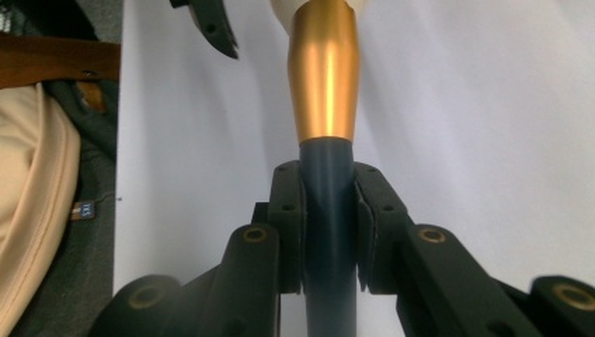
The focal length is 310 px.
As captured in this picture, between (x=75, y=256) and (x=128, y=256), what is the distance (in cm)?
9.4

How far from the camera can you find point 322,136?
0.257 ft

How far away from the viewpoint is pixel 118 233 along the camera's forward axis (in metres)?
0.163

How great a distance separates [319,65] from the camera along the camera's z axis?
0.080 m

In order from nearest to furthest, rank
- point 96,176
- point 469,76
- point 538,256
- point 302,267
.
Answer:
point 302,267 → point 538,256 → point 469,76 → point 96,176

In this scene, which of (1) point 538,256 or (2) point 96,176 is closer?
(1) point 538,256

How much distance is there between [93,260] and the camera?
216mm

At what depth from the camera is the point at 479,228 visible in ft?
0.498

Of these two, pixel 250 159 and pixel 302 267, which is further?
pixel 250 159

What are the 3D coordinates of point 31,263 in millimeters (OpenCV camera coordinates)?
(-174, 63, 199)

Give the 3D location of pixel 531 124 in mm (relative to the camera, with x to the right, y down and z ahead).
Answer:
(128, -24, 165)

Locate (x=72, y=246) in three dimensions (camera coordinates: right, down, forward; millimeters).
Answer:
(-164, 57, 221)

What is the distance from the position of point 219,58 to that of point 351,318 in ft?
0.550

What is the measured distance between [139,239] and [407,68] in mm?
179

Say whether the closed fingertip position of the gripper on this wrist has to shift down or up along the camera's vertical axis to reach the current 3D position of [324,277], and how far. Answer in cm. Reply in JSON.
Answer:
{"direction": "down", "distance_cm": 2.0}

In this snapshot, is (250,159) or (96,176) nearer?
(250,159)

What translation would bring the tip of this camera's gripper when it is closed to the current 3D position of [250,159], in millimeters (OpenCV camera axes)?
(-35, -11, 58)

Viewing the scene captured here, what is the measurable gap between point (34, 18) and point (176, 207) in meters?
0.371

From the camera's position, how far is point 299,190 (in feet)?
0.257

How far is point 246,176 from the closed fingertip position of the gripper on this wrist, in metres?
0.067

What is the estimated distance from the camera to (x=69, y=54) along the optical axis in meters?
0.314

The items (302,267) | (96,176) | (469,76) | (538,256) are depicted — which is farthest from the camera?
(96,176)

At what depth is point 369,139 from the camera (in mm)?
169

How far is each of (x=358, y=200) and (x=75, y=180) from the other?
9.57 inches

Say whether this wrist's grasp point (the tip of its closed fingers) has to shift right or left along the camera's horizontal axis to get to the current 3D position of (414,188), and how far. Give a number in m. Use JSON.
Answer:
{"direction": "right", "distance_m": 0.053}

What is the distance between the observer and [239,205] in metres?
0.163

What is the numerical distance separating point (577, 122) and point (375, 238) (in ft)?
0.555
